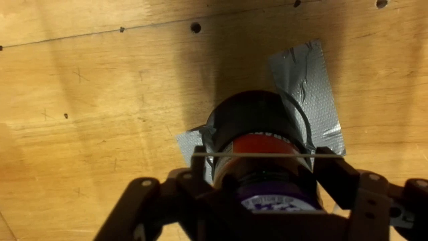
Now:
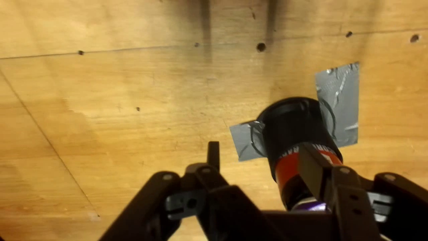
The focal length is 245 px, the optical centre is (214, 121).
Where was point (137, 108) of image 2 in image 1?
[65, 115]
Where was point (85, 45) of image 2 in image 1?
[3, 38]
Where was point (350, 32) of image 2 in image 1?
[298, 1]
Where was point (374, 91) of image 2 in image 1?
[350, 78]
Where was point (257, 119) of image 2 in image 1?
[207, 124]
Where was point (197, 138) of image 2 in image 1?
[139, 153]
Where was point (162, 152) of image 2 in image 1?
[100, 175]
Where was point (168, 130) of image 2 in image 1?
[103, 143]
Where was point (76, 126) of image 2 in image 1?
[0, 141]
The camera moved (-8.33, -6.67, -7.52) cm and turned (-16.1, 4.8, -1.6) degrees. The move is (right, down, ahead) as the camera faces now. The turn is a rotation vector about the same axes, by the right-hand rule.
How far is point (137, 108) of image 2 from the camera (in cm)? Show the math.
In image 1: (65, 115)
Lens distortion: small
Without the rotation = (65, 115) rotated by (16.1, -4.8, 1.6) degrees = (28, 36)
Disparity in x = 28 - 137 = -109 px
Pixels from centre = 28 - 214 = -186 px
Depth = (focal length × move right - pixels from centre × move ahead) / disparity = (245 × (-8.33) - (-186) × (-7.52)) / (-109) = (-2040.85 - 1398.72) / (-109) = -3439.57 / (-109) = 31.6 cm
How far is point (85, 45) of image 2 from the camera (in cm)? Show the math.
In image 1: (3, 38)
Lens distortion: small
Without the rotation = (3, 38) rotated by (16.1, -4.8, 1.6) degrees = (-73, -71)
Disparity in x = -73 - 85 = -158 px
Pixels from centre = -73 - 214 = -287 px
Depth = (focal length × move right - pixels from centre × move ahead) / disparity = (245 × (-8.33) - (-287) × (-7.52)) / (-158) = (-2040.85 - 2158.24) / (-158) = -4199.09 / (-158) = 26.6 cm
